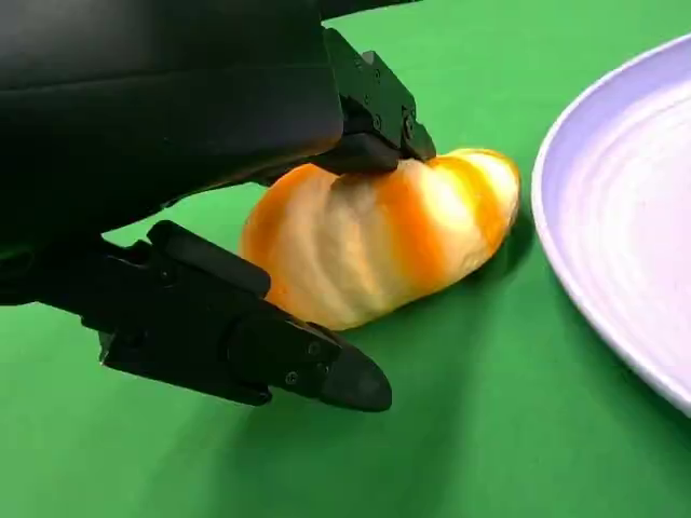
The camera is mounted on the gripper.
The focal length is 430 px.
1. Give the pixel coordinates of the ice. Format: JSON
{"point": null}
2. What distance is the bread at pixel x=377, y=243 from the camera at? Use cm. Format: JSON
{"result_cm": 13.3}
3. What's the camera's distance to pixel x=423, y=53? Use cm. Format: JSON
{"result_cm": 32.1}
